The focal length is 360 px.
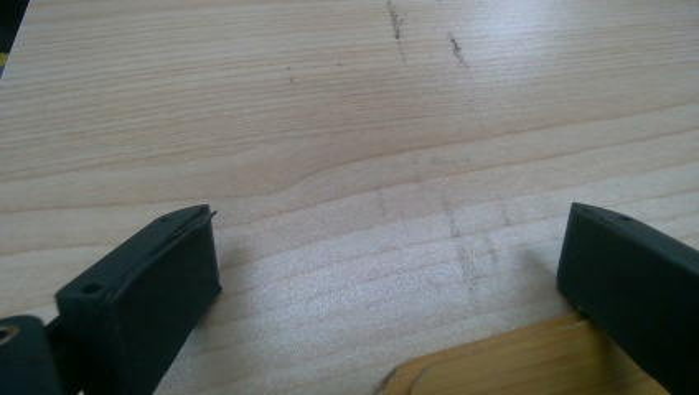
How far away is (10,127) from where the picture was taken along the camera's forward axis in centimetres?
12.4

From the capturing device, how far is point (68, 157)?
4.66 inches

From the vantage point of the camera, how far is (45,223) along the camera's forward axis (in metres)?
0.108

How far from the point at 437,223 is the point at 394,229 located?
0.013 meters

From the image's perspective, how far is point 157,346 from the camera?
0.211ft

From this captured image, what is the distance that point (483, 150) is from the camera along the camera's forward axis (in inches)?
4.66

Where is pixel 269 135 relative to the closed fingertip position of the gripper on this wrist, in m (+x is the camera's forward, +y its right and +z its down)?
(0.008, -0.037, -0.029)

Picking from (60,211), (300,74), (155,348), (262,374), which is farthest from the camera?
(300,74)

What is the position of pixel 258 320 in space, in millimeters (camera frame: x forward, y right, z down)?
(95, -24, 33)

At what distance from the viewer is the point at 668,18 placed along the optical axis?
0.478ft

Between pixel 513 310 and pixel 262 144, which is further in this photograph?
pixel 262 144

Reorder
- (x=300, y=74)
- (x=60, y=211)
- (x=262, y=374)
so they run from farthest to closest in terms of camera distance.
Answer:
(x=300, y=74) → (x=60, y=211) → (x=262, y=374)

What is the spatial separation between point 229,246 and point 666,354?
0.101 m

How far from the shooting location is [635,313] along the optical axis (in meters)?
0.068

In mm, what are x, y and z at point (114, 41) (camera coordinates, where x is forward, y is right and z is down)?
(142, -94, -62)

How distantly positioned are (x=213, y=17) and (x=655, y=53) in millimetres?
176

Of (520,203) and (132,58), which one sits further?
(132,58)

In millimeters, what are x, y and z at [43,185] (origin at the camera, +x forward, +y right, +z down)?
(114, -98, -4)

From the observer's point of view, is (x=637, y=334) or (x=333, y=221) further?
(x=333, y=221)

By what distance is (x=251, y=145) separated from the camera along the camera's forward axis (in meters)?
0.120

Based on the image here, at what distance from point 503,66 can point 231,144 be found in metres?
0.104

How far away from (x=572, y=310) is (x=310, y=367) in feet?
0.232

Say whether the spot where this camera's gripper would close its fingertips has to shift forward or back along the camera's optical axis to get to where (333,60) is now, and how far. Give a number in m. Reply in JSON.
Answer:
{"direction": "forward", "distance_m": 0.023}

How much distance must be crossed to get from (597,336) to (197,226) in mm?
91

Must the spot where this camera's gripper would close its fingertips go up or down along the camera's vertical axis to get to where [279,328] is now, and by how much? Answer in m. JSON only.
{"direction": "down", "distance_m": 0.027}

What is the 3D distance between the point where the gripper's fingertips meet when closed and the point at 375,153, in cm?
2.2

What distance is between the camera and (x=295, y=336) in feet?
0.305
